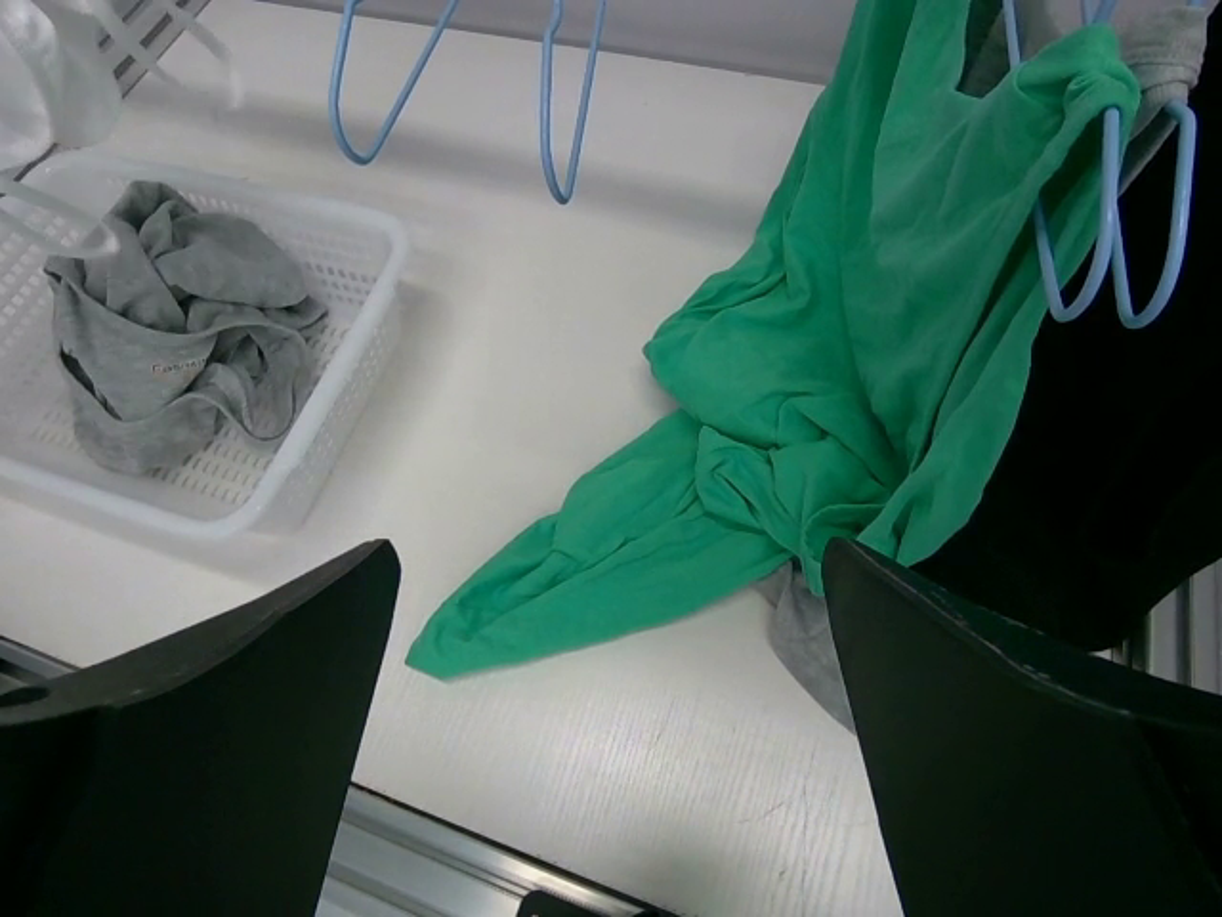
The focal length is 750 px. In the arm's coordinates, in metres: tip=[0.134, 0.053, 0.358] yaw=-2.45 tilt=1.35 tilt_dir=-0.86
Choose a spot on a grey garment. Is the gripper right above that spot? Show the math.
Grey garment: pixel (799, 625)
Going straight down, the gripper lands at: (656, 752)
Gap right in the picture ≈ 0.093 m
Gap up in the picture ≈ 0.071 m
Picture right, in the arm's axes = (cos(yaw), sin(yaw)) = (cos(-2.45), sin(-2.45)) = (-0.770, -0.638)
Picture up, in the arm's axes = (-sin(yaw), cos(yaw)) = (0.638, -0.770)
Move = gap right × picture right + gap up × picture up = 0.093 × (-0.770, -0.638) + 0.071 × (0.638, -0.770) = (-0.026, -0.114) m
Goal = tip + move = (0.134, 0.053) + (-0.026, -0.114) = (0.108, -0.061) m
Length of the move = √((-0.026)² + (-0.114)²) = 0.117 m
Lined up (within 0.02 m)? 0.117 ≥ 0.02, so no
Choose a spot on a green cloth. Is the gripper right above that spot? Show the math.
Green cloth: pixel (846, 371)
Going straight down, the gripper lands at: (656, 752)
Gap right in the picture ≈ 0.136 m
Gap up in the picture ≈ 0.234 m
Picture right, in the arm's axes = (cos(yaw), sin(yaw)) = (cos(-2.45), sin(-2.45)) = (-0.770, -0.638)
Picture up, in the arm's axes = (-sin(yaw), cos(yaw)) = (0.638, -0.770)
Move = gap right × picture right + gap up × picture up = 0.136 × (-0.770, -0.638) + 0.234 × (0.638, -0.770) = (0.045, -0.267) m
Goal = tip + move = (0.134, 0.053) + (0.045, -0.267) = (0.179, -0.214) m
Length of the move = √(0.045² + (-0.267)²) = 0.271 m
Lined up (within 0.02 m)? 0.271 ≥ 0.02, so no
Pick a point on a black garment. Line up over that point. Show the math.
Black garment: pixel (1096, 516)
Going straight down, the gripper lands at: (656, 752)
Gap right in the picture ≈ 0.244 m
Gap up in the picture ≈ 0.105 m
Picture right, in the arm's axes = (cos(yaw), sin(yaw)) = (cos(-2.45), sin(-2.45)) = (-0.770, -0.638)
Picture up, in the arm's axes = (-sin(yaw), cos(yaw)) = (0.638, -0.770)
Move = gap right × picture right + gap up × picture up = 0.244 × (-0.770, -0.638) + 0.105 × (0.638, -0.770) = (-0.121, -0.237) m
Goal = tip + move = (0.134, 0.053) + (-0.121, -0.237) = (0.013, -0.184) m
Length of the move = √((-0.121)² + (-0.237)²) = 0.266 m
Lined up before the move (within 0.02 m)? 0.266 ≥ 0.02, so no
